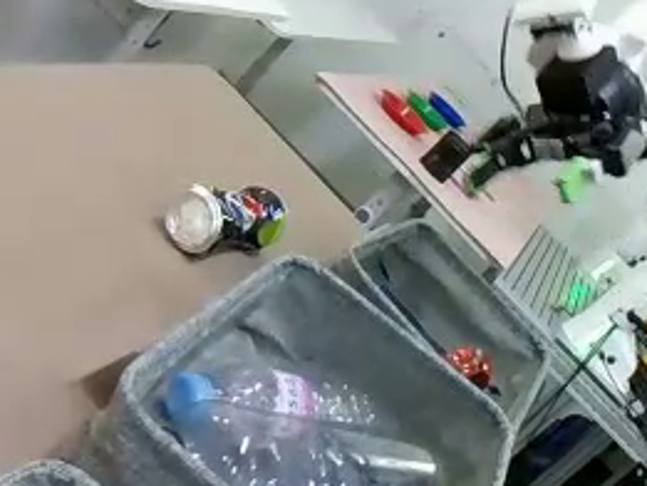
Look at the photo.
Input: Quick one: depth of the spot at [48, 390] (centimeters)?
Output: 52.4 cm.
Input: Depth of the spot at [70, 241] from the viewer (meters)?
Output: 0.653 m.
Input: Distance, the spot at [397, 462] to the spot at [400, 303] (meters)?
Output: 0.349 m.
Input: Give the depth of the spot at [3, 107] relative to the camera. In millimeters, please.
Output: 717 mm.
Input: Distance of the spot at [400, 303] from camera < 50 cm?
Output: No.
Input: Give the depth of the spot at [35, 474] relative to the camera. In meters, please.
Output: 0.368 m.
